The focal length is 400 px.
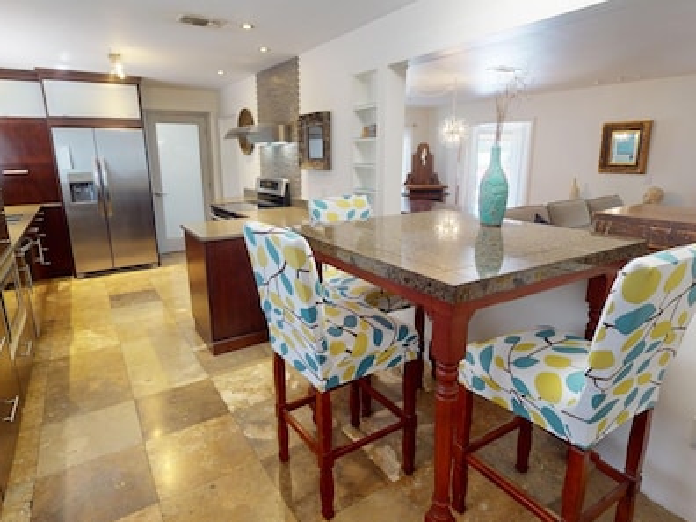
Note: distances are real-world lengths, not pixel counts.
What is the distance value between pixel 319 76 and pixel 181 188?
310cm

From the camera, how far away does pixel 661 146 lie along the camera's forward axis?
5093 millimetres

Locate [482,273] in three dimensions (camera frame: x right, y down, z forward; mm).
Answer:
(375, 32, 1137)

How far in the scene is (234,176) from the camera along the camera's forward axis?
589 centimetres

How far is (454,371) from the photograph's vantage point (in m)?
1.22

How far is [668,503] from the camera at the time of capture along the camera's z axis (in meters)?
1.67

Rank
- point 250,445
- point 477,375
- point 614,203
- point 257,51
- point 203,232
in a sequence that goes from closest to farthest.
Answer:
point 477,375
point 250,445
point 203,232
point 257,51
point 614,203

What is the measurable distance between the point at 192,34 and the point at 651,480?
3945 mm

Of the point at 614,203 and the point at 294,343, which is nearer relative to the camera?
the point at 294,343

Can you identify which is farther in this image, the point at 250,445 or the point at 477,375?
the point at 250,445

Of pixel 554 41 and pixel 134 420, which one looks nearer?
pixel 134 420

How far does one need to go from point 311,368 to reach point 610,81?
592 centimetres

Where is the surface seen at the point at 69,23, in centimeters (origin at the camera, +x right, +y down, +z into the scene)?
(-203, -173, 285)

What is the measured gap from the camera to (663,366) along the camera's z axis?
1.21 meters

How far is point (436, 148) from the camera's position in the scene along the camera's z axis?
8.45 meters

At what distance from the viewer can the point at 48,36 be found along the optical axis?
312 cm

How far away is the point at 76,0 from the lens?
8.02 feet

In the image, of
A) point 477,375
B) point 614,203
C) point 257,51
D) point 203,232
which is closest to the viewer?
point 477,375

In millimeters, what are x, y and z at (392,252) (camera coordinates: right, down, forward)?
(149, -33, 1366)

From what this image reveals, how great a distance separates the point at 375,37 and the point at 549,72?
2.76 m

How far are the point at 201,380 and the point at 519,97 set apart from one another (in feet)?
20.6

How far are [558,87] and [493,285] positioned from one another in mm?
5816

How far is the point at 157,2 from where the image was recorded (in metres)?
2.50
